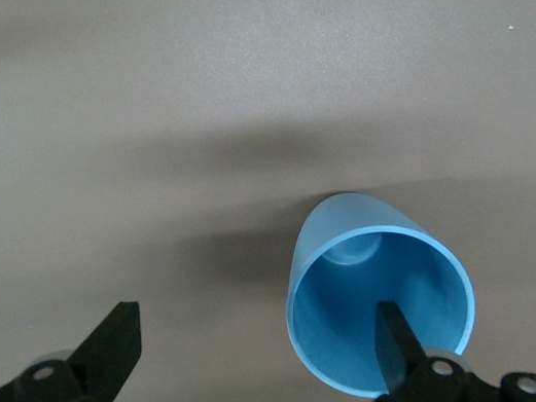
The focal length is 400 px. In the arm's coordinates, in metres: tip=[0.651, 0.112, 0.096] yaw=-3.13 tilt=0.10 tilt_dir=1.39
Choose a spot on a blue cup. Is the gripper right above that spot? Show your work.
Blue cup: pixel (361, 253)
Going straight down, the gripper lands at: (271, 222)
Gap right in the image ≈ 0.061 m
Gap up in the image ≈ -0.023 m
Image right, in the arm's axes = (cos(yaw), sin(yaw)) = (cos(-3.13), sin(-3.13)) = (-1.000, -0.012)
Image up, in the arm's axes = (-sin(yaw), cos(yaw)) = (0.012, -1.000)
Move = gap right × image right + gap up × image up = 0.061 × (-1.000, -0.012) + (-0.023) × (0.012, -1.000) = (-0.061, 0.022) m
Goal = tip + move = (0.651, 0.112) + (-0.061, 0.022) = (0.590, 0.134) m
Length of the move = √((-0.061)² + 0.022²) = 0.065 m
Lined up (within 0.02 m)? 0.065 ≥ 0.02, so no
